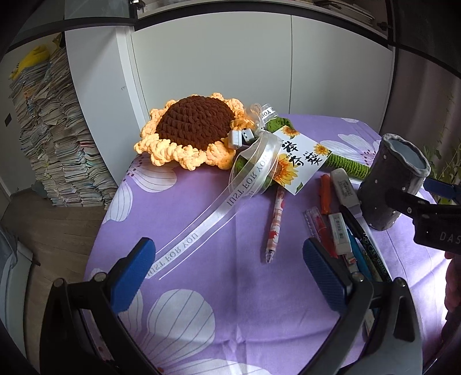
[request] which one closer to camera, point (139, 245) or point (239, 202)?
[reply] Point (139, 245)
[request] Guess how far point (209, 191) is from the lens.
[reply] 0.225 m
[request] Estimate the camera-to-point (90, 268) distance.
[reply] 0.143 m
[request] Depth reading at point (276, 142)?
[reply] 0.198 m
